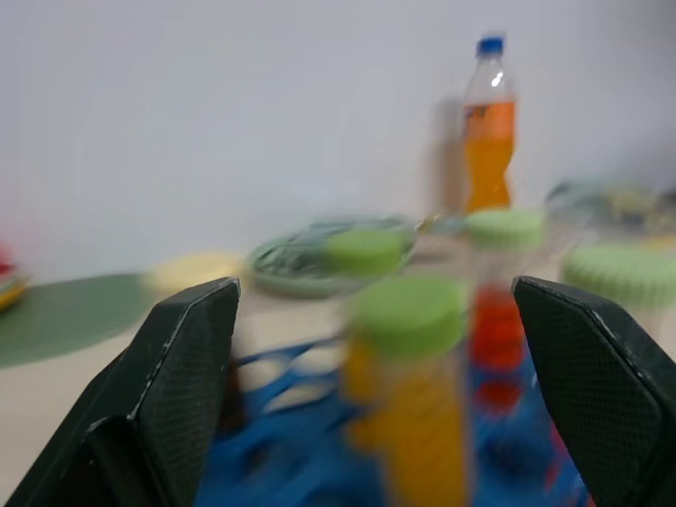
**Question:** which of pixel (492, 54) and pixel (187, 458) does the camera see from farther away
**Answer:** Pixel (492, 54).

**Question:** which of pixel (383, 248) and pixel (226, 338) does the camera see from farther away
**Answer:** Pixel (383, 248).

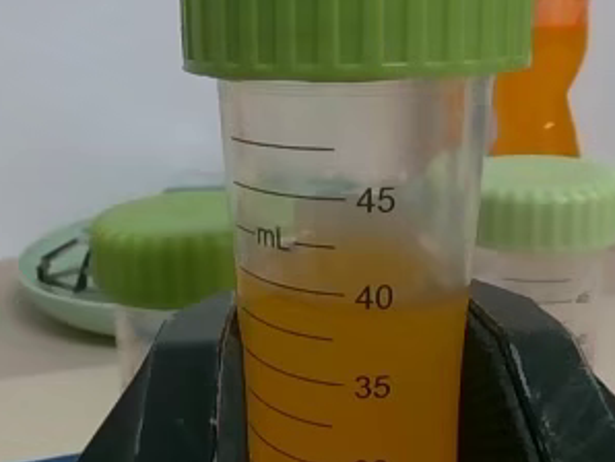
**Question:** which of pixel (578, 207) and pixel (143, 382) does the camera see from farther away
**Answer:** Pixel (578, 207).

